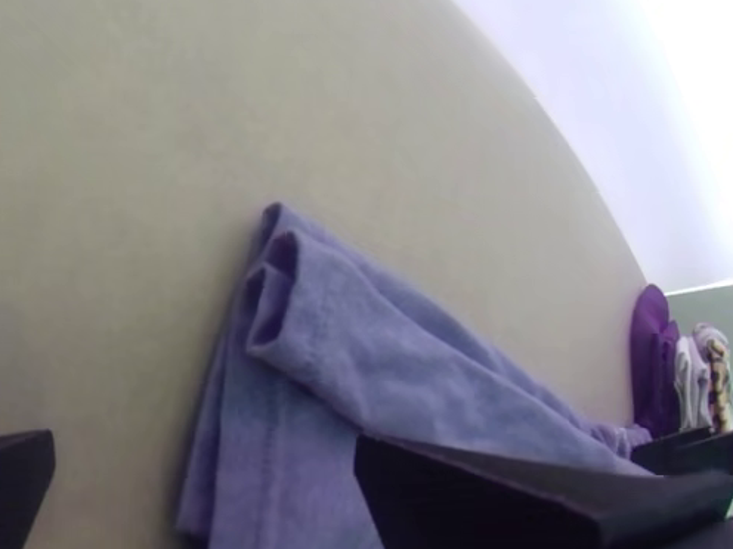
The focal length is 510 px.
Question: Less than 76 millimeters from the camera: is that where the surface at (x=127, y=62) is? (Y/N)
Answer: N

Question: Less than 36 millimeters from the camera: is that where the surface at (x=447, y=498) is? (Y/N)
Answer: N

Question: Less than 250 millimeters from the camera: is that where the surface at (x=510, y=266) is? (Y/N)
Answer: N

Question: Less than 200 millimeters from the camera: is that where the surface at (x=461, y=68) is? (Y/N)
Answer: N

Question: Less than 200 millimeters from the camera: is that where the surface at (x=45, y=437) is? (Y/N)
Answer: Y

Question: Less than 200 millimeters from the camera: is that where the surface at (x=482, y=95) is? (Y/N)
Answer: N

